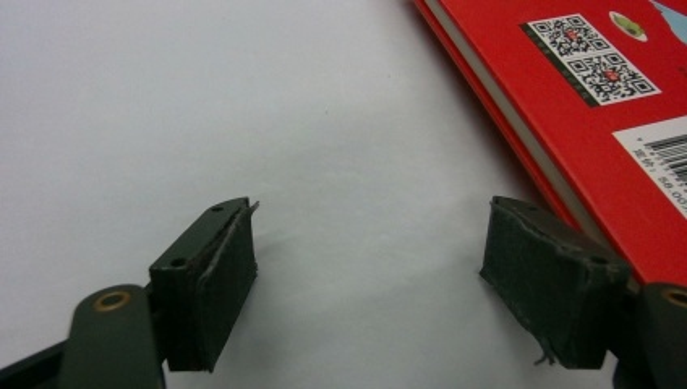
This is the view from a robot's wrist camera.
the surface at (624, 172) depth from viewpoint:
9.5 cm.
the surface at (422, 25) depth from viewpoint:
16.5 cm.
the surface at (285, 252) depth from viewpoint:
10.8 cm.
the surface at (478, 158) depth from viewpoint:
12.7 cm.
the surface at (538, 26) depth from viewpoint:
12.6 cm.
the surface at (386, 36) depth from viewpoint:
16.0 cm.
